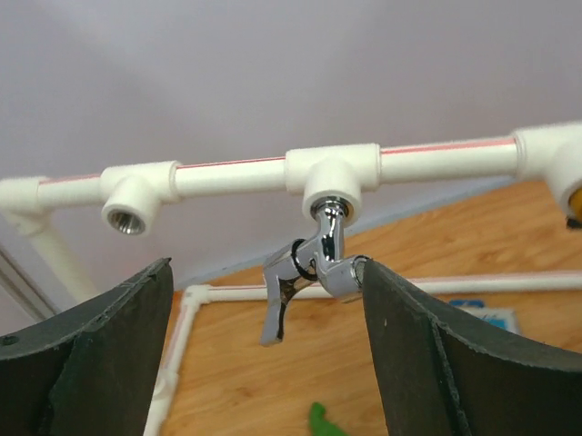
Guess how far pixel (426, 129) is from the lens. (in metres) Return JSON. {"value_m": 0.724}
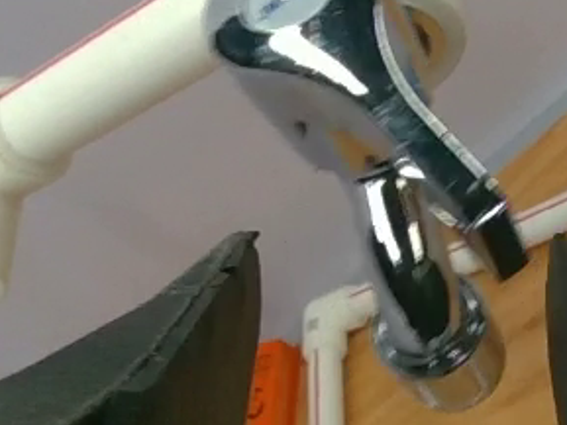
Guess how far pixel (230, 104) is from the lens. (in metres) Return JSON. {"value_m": 0.607}
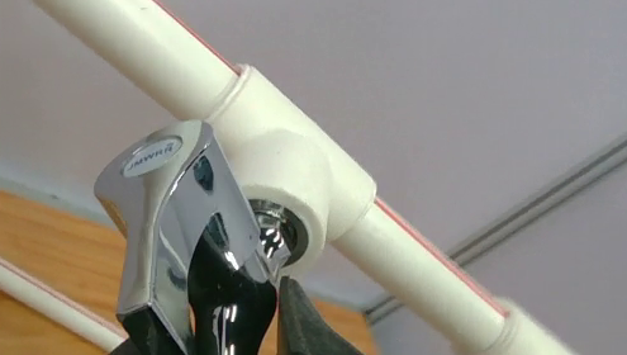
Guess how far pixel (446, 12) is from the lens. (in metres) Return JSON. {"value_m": 0.617}
